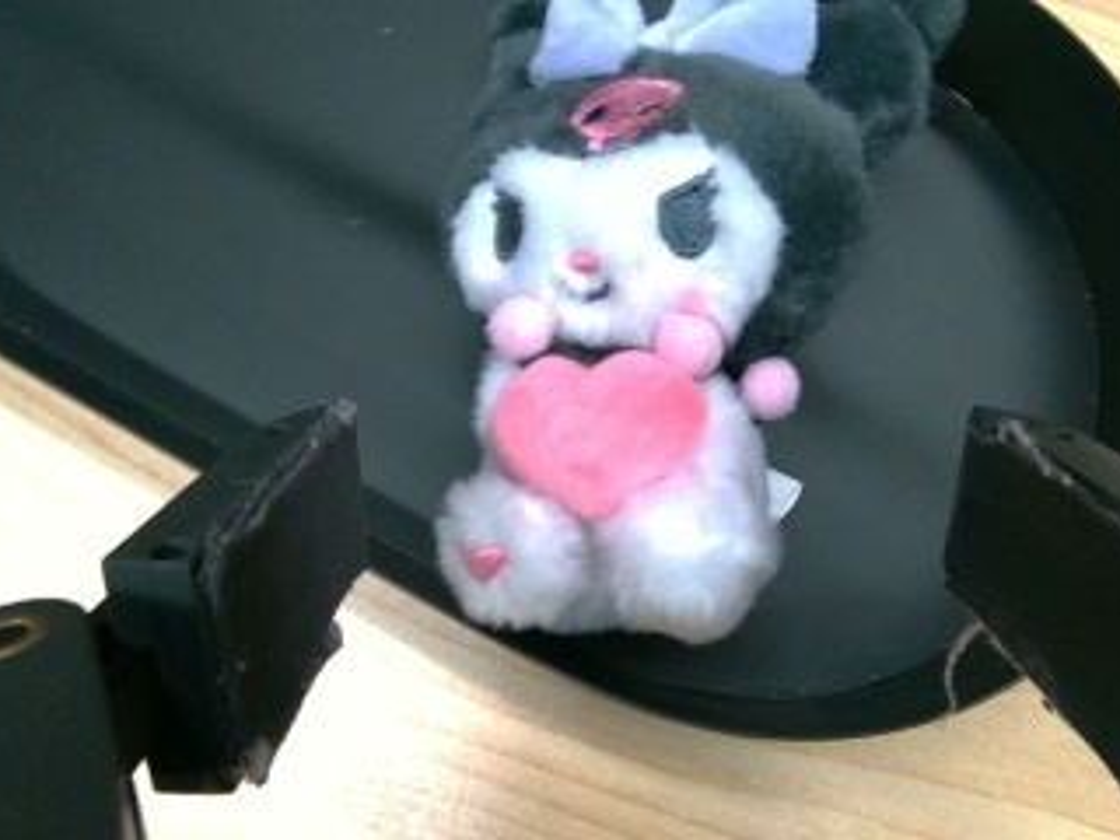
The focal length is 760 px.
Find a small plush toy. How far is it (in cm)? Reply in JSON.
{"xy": [684, 134], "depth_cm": 12.0}
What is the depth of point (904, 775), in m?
0.149
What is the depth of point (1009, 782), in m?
0.148
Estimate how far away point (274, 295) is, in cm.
16.7
